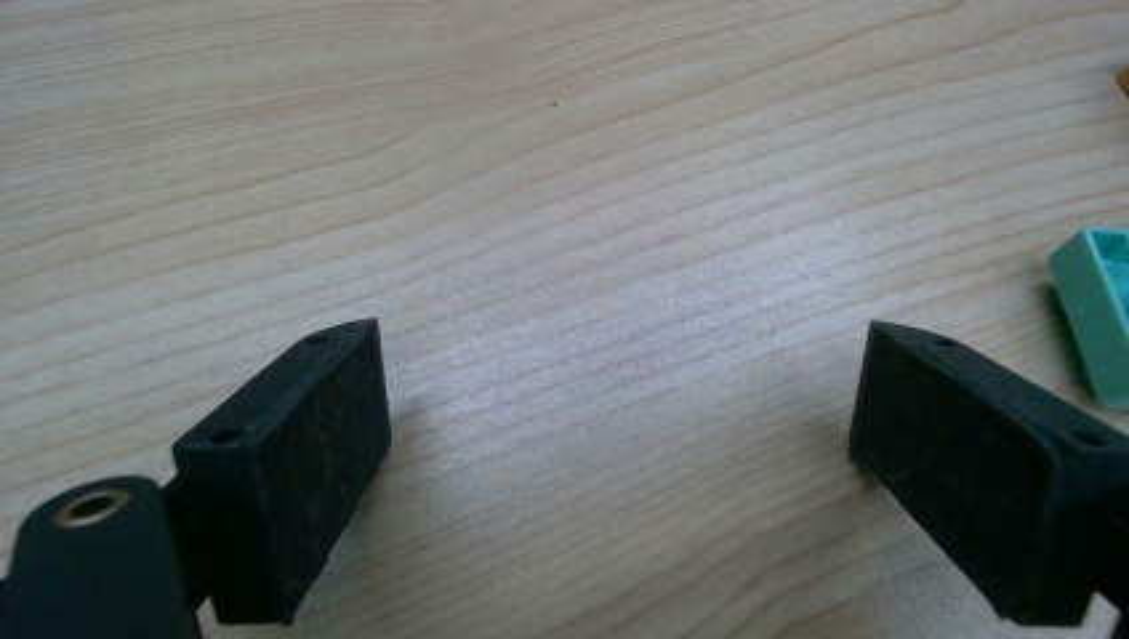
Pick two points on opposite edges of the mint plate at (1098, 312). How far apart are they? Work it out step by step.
Physical size ≈ 2.7 cm
Edge pixels: (1089, 230), (1089, 382)
Size in pixels = 382 - 230 = 152 px
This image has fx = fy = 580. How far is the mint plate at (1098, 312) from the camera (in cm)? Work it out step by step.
Distance = focal length · physical size / size in pixels = 580 · 2.7 / 152 = 10.3 cm
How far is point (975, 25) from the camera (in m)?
0.15
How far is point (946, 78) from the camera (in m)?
0.14
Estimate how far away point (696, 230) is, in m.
0.12
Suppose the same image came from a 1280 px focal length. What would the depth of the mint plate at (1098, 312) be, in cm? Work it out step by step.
Distance = focal length · physical size / size in pixels = 1280 · 2.7 / 152 = 22.7 cm
